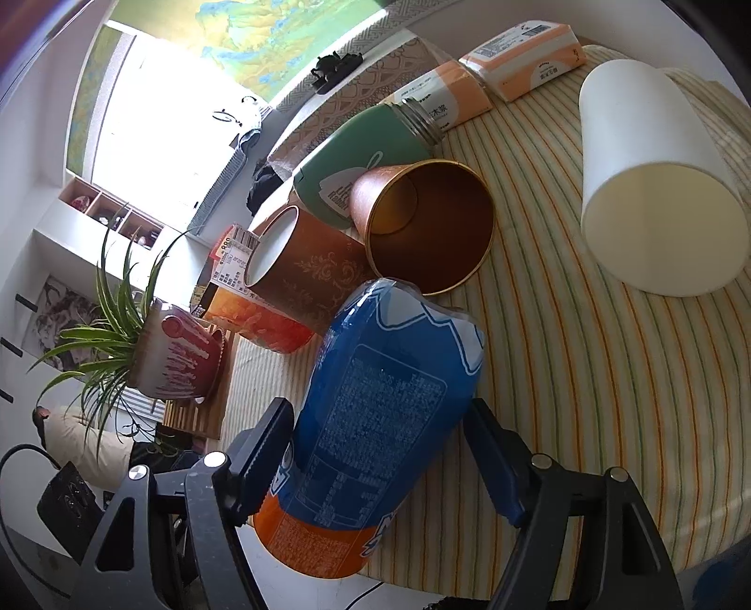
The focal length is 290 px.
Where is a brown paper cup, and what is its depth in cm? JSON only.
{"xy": [303, 268], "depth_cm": 13.6}
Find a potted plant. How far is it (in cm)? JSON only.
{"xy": [149, 346], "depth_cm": 31.3}
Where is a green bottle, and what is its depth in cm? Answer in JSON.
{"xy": [387, 134], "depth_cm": 17.9}
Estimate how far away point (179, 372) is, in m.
0.35
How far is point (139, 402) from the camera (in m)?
1.59
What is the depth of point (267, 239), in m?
0.15
